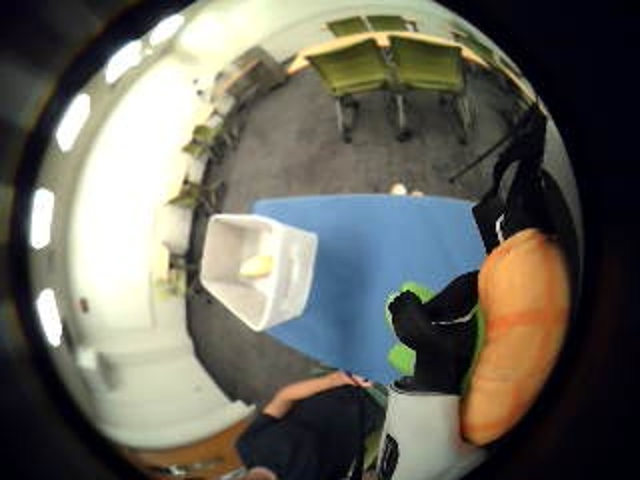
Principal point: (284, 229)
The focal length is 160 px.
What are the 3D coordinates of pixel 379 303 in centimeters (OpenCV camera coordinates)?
(21.7, 16.9, 30.0)

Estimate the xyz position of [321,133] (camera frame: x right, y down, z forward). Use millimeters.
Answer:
(366, -969, 1371)

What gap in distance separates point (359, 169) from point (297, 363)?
69.17 inches

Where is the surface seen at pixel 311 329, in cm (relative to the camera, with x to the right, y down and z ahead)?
(7.3, 27.4, 37.7)

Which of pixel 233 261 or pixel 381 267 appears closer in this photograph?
pixel 381 267

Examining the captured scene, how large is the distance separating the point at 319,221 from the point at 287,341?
0.378m

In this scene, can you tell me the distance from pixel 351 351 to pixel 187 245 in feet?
9.525

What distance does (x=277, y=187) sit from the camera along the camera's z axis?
157.6cm

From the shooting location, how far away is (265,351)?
4.422ft

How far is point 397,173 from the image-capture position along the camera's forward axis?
913mm

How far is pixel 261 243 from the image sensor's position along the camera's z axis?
1.783 ft

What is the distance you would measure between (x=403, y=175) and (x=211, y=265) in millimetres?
1269

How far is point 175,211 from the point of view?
2.301m

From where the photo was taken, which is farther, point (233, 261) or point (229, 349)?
point (229, 349)

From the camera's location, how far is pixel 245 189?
1.903 m

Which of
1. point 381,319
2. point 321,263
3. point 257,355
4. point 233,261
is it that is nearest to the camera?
point 381,319

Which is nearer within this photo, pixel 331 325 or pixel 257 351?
pixel 331 325

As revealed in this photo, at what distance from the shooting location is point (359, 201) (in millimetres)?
369

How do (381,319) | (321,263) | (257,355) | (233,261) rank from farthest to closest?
(257,355), (233,261), (321,263), (381,319)

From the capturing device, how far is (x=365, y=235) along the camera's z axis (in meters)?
0.349

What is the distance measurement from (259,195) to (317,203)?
4.483 feet

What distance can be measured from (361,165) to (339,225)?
97.5 cm

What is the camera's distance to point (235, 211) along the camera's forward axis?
194.1 centimetres
